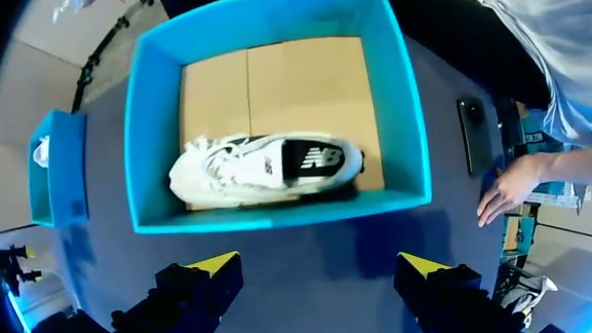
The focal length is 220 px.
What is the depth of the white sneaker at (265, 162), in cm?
26.7
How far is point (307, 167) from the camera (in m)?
0.303
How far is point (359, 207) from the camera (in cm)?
22.1
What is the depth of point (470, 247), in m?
0.365
